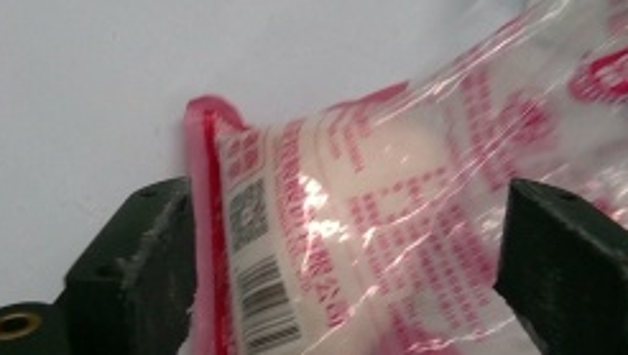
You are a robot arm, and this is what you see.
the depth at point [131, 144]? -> roughly 0.250 m
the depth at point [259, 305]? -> roughly 0.180 m
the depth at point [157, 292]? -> roughly 0.078 m
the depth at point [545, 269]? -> roughly 0.088 m
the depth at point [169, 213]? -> roughly 0.087 m
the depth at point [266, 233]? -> roughly 0.185 m
